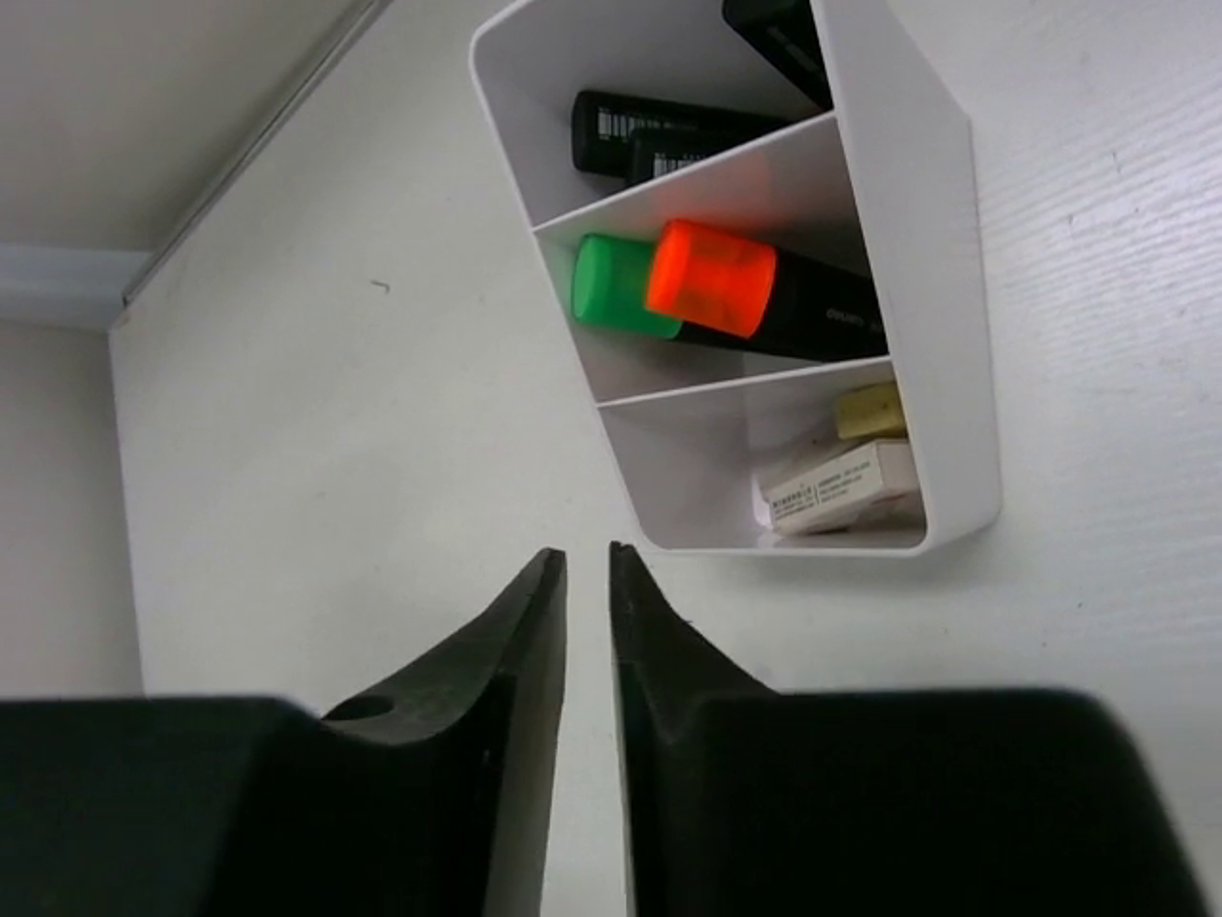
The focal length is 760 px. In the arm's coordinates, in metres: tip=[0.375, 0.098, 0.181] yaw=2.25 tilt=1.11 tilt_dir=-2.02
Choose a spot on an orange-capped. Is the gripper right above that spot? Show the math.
Orange-capped: at (709, 277)
Where the gripper would land: (797, 545)
Error right in the image ≈ -0.014 m
Error up in the image ≈ 0.075 m
Image right, in the arm's axes = (cos(yaw), sin(yaw)) = (cos(2.25), sin(2.25)) = (-0.628, 0.778)
Image up, in the arm's axes = (-sin(yaw), cos(yaw)) = (-0.778, -0.628)
Move = error right × image right + error up × image up = -0.014 × (-0.628, 0.778) + 0.075 × (-0.778, -0.628) = (-0.050, -0.058) m
Goal = tip + move = (0.375, 0.098) + (-0.050, -0.058) = (0.325, 0.040) m
Distance to move = √((-0.050)² + (-0.058)²) = 0.077 m
Lined up (within 0.02 m)? 0.077 ≥ 0.02, so no
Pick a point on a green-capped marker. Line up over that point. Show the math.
Green-capped marker: at (617, 287)
Where the gripper would land: (797, 545)
Error right in the image ≈ -0.036 m
Error up in the image ≈ 0.074 m
Image right, in the arm's axes = (cos(yaw), sin(yaw)) = (cos(2.25), sin(2.25)) = (-0.628, 0.778)
Image up, in the arm's axes = (-sin(yaw), cos(yaw)) = (-0.778, -0.628)
Move = error right × image right + error up × image up = -0.036 × (-0.628, 0.778) + 0.074 × (-0.778, -0.628) = (-0.035, -0.074) m
Goal = tip + move = (0.375, 0.098) + (-0.035, -0.074) = (0.340, 0.024) m
Distance to move = √((-0.035)² + (-0.074)²) = 0.082 m
Already lined up (within 0.02 m)? 0.082 ≥ 0.02, so no
